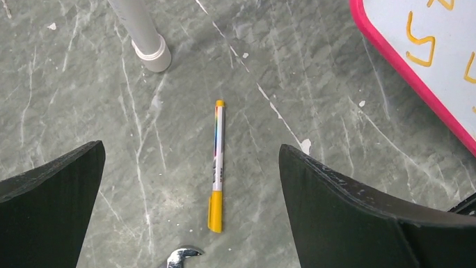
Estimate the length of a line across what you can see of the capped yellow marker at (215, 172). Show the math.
Actual size ≈ 14.2 cm
Edge pixels: (215, 232), (217, 99)
Apparent size = sqrt((217 - 215)^2 + (232 - 99)^2) = 133 px
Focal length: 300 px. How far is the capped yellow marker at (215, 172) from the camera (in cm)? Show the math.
Distance from the camera = focal length * actual size / apparent size = 300 * 14.2 / 133 = 32.0 cm
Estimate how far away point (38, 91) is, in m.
0.377
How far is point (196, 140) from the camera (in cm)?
34.2
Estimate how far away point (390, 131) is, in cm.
32.4
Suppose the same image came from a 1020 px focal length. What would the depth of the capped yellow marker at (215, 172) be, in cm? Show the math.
Distance from the camera = focal length * actual size / apparent size = 1020 * 14.2 / 133 = 108.9 cm
